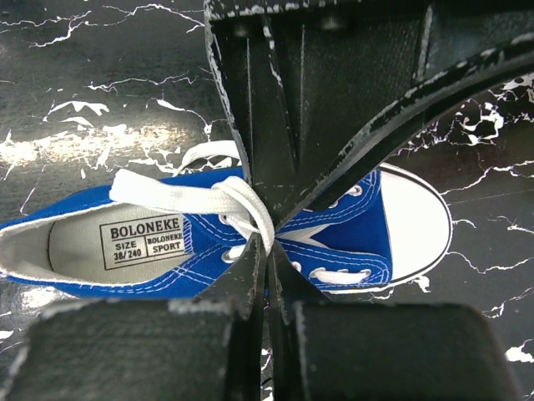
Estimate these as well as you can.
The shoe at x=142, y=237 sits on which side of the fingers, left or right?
Left, I think.

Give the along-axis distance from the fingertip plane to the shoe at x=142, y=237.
Still 3 centimetres.

